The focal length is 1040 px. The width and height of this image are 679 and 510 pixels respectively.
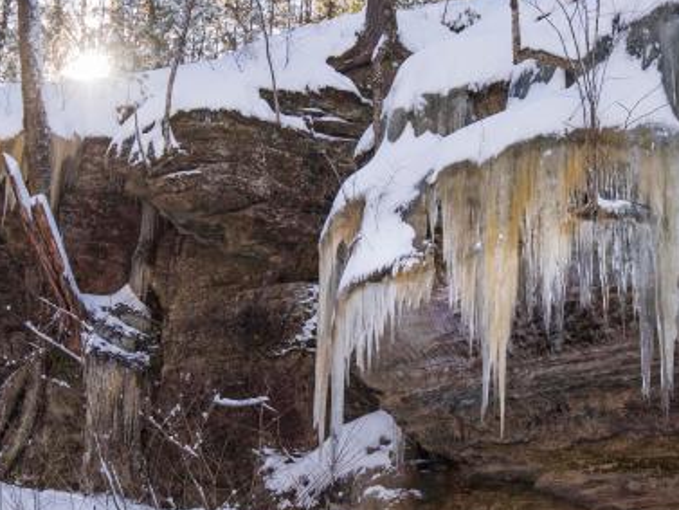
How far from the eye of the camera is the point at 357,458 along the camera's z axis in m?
11.1

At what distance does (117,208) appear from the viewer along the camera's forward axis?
12750mm

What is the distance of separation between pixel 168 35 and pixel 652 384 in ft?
25.9

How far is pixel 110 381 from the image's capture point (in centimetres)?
1226

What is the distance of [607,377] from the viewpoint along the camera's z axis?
8.34 metres

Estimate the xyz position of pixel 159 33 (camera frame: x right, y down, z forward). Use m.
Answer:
(-2.27, -2.79, 13.33)

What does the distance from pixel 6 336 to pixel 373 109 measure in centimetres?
541

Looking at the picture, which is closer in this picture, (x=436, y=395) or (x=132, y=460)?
(x=436, y=395)

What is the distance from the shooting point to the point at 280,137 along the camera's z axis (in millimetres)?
11648

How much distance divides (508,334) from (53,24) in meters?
10.1

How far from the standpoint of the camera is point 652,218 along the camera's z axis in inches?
286

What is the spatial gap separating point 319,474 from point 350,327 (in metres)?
3.50

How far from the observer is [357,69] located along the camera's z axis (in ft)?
40.6

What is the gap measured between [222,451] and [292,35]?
5.15 meters

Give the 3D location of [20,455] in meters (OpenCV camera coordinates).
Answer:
(-3.80, 2.39, 12.39)

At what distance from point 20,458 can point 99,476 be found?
1.06 meters

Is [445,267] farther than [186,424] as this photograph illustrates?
No

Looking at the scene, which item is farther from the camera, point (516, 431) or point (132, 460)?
point (132, 460)

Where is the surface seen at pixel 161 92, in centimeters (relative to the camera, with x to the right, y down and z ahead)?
(-204, -185, 1203)

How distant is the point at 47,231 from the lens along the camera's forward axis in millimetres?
12168

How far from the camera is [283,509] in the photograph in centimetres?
1142
